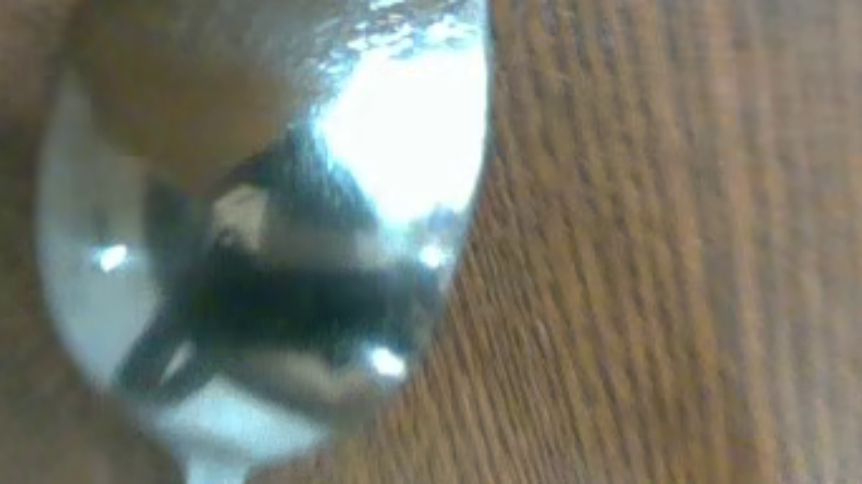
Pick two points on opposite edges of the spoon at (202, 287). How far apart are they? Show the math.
True size ≈ 4.7 cm
Edge pixels: (46, 287), (447, 287)
Size in the image = 447 - 46 = 401 px
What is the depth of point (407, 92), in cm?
8.3
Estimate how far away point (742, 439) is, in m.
0.097
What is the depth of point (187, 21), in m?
0.084
